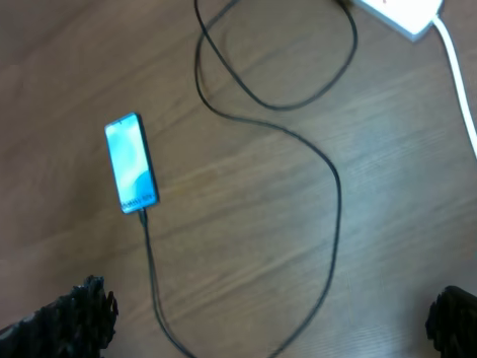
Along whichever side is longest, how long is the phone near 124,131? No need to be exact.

approx. 16 cm

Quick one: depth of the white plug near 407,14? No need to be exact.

approx. 40 cm

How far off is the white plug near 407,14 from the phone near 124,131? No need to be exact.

approx. 46 cm

